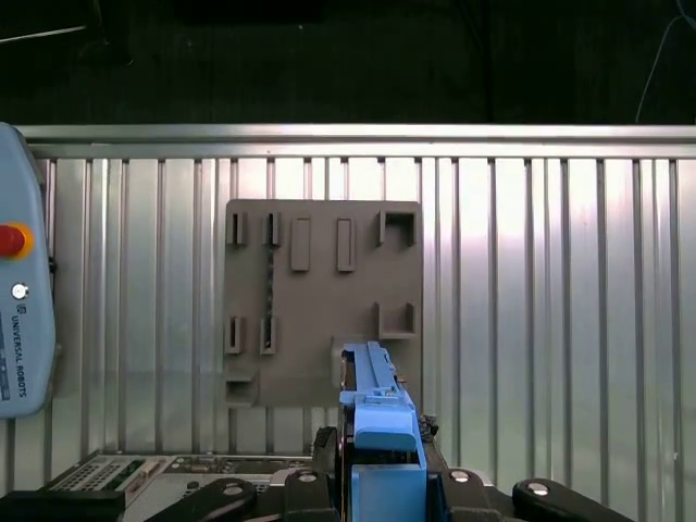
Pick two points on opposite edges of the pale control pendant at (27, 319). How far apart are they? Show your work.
True size ≈ 27.0 cm
Edge pixels: (27, 146), (27, 415)
Size in pixels = 415 − 146 = 269 px
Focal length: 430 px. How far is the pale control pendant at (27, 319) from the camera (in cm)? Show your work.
Distance = focal length × true size / size in pixels = 430 × 27.0 / 269 = 43.2 cm
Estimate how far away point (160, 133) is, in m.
0.461
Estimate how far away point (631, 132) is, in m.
0.462
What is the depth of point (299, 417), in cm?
45.4
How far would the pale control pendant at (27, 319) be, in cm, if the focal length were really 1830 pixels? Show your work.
Distance = focal length × true size / size in pixels = 1830 × 27.0 / 269 = 183.7 cm
